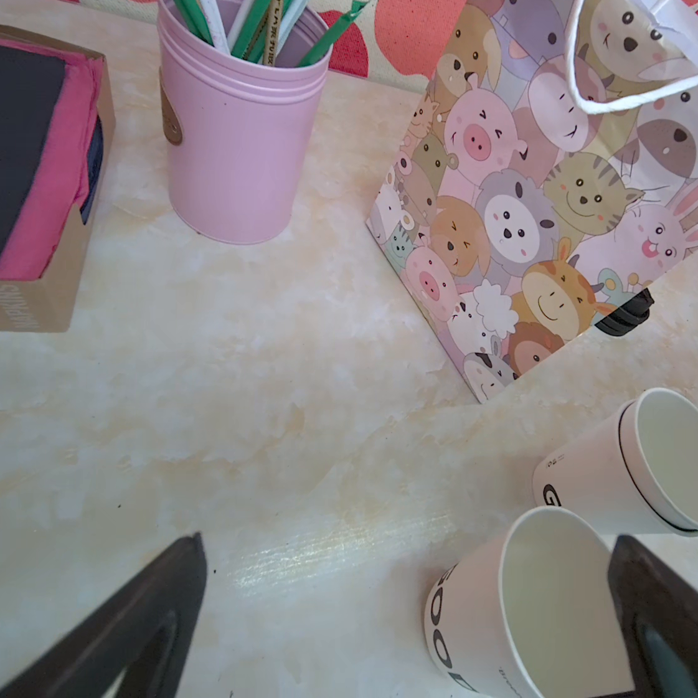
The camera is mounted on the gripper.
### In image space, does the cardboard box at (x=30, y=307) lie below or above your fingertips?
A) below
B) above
B)

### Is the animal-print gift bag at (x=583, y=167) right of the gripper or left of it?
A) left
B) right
B)

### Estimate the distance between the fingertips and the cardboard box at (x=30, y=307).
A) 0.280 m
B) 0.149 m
A)

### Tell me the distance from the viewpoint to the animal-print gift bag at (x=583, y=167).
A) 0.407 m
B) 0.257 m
B)

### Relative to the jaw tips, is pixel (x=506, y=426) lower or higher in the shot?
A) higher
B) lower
A)

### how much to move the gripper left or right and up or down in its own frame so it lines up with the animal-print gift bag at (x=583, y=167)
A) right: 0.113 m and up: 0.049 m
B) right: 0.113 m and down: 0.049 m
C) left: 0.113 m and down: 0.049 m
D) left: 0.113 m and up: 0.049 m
A)

